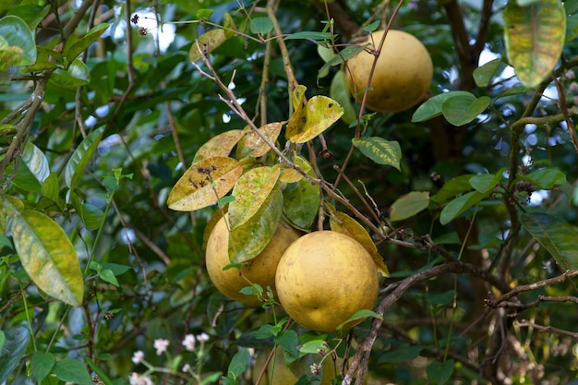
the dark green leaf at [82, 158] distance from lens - 150 cm
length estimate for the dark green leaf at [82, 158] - 9 cm
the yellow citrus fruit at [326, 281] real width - 12 cm
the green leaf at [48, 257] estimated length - 12 cm
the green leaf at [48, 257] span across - 6 cm
